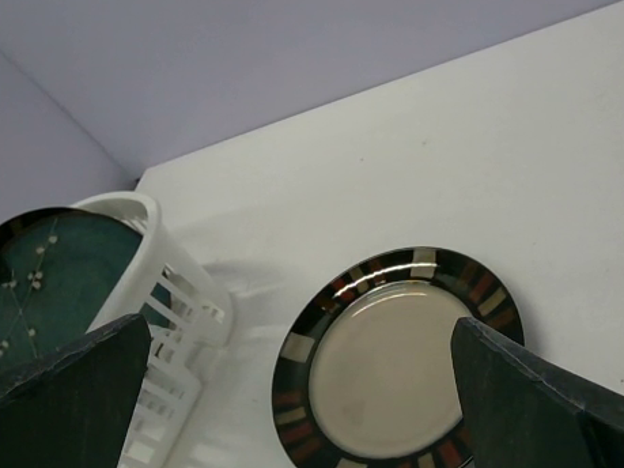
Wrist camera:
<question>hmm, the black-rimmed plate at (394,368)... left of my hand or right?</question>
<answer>right</answer>
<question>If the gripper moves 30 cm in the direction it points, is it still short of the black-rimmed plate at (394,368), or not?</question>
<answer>no</answer>
